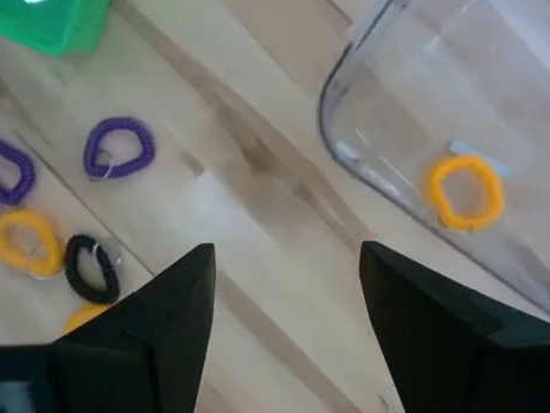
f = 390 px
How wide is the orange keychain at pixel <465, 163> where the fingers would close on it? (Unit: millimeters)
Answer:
Approx. 51 millimeters.
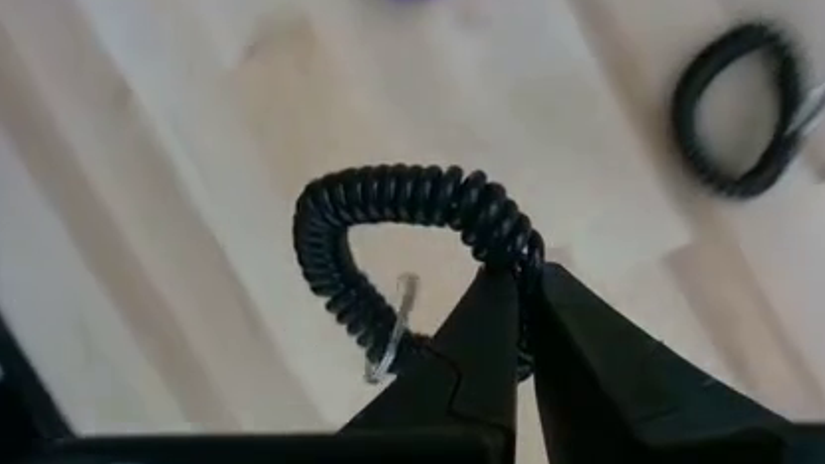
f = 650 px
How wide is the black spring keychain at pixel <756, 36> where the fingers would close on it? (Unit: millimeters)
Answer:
Approx. 48 millimeters.
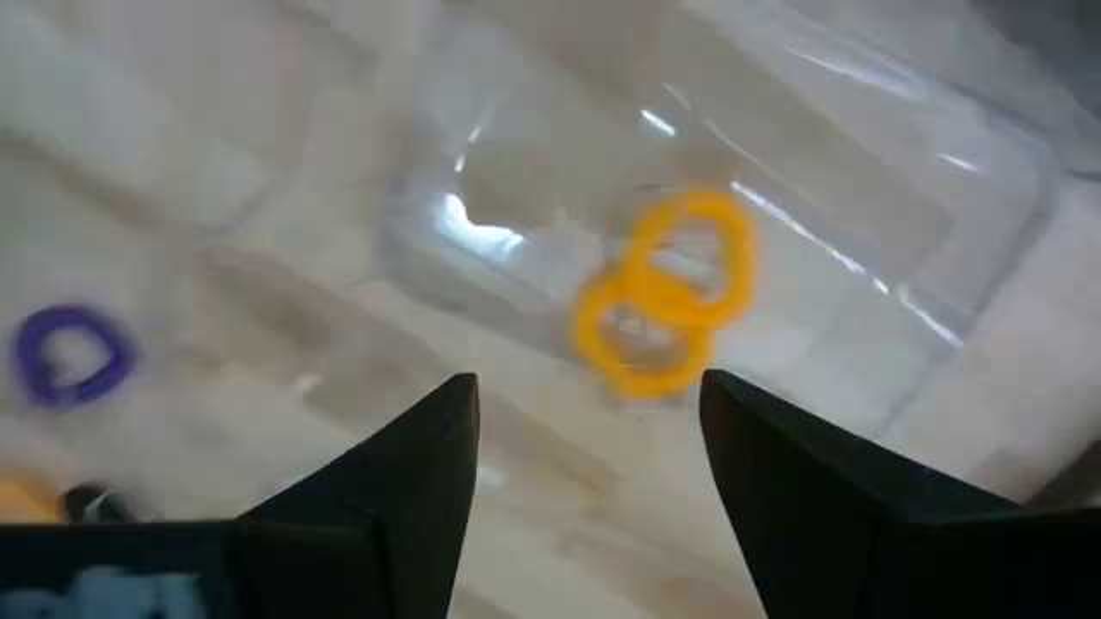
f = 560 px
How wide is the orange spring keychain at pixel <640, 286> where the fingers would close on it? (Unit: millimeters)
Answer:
Approx. 47 millimeters.
